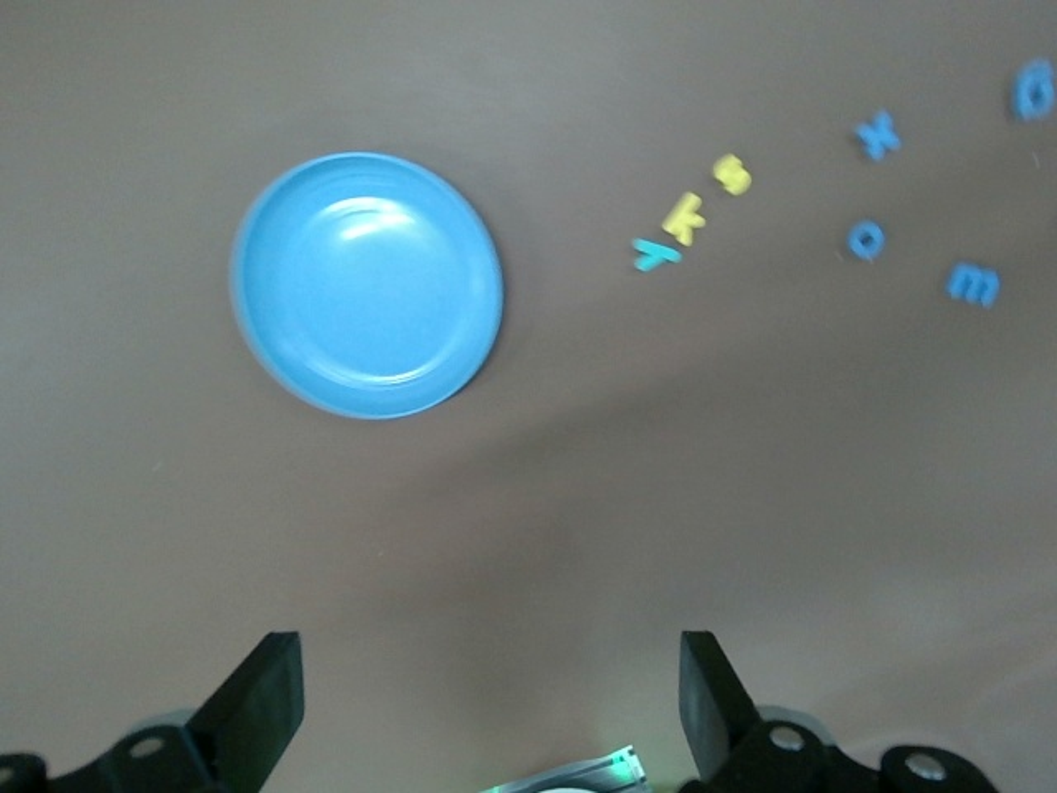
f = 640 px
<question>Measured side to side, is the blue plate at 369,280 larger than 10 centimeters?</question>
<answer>Yes</answer>
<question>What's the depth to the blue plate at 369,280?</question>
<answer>49.1 centimeters</answer>
